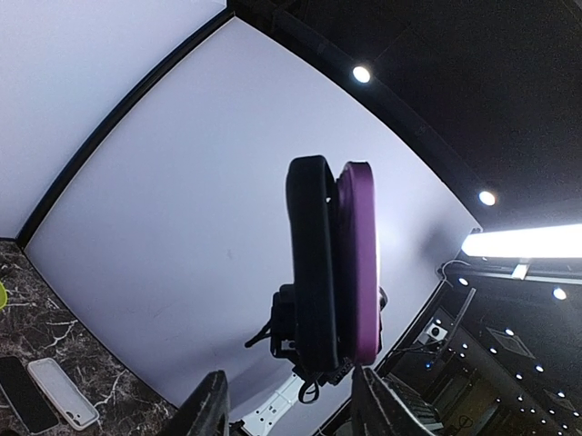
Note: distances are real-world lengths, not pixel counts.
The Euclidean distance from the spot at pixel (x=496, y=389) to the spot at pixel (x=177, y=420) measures 692 centimetres.
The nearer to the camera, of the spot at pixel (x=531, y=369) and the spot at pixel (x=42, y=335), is the spot at pixel (x=42, y=335).
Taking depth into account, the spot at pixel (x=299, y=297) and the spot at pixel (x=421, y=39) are 257 centimetres apart.
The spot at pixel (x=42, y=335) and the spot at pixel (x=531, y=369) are 599 centimetres apart.
